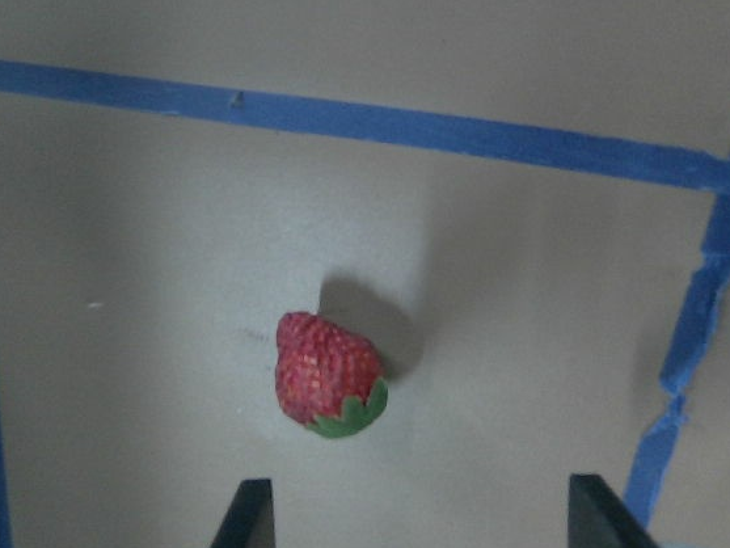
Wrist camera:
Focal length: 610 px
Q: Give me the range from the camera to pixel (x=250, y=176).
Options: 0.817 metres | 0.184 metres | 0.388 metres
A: 0.184 metres
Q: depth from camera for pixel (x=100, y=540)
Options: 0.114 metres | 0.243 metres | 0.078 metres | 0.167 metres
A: 0.243 metres
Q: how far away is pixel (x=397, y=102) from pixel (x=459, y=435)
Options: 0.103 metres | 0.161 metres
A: 0.103 metres
